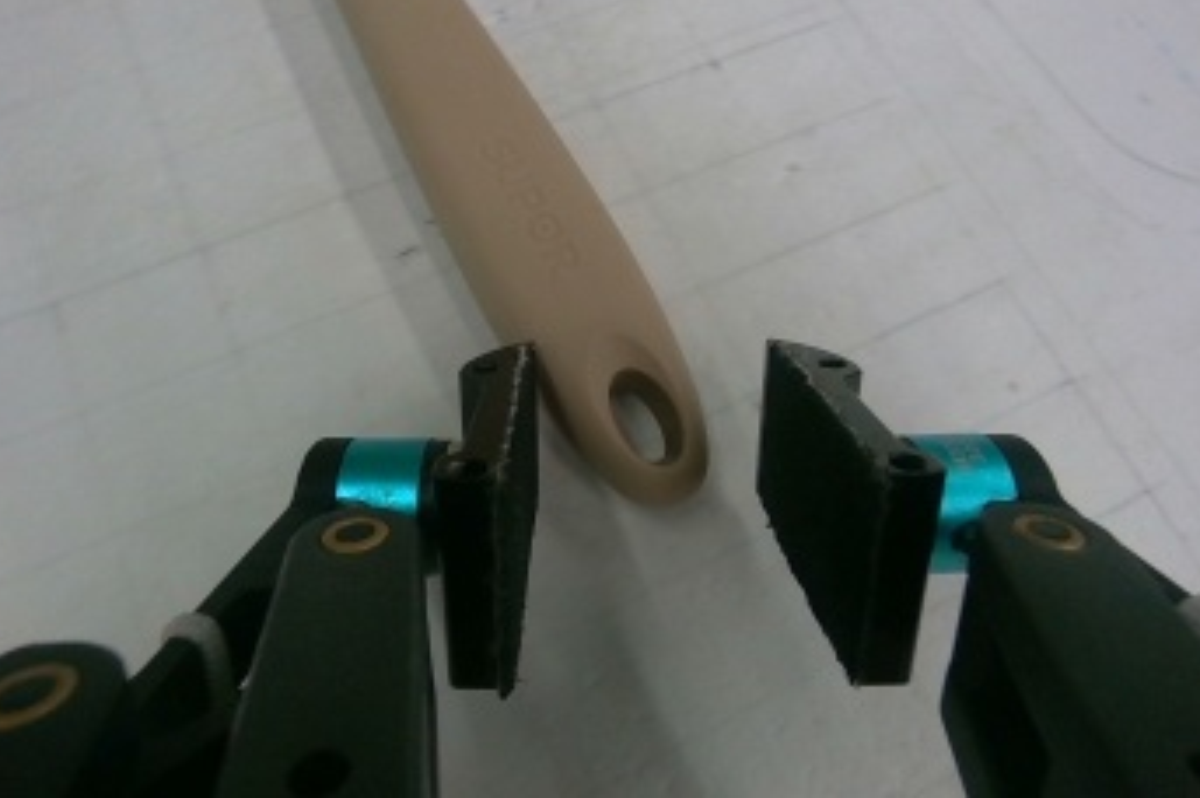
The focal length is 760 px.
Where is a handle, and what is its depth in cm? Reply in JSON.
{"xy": [551, 267], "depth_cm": 9.8}
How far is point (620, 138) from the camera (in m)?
0.133
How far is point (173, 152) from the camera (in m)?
0.128
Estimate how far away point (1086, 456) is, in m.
0.116
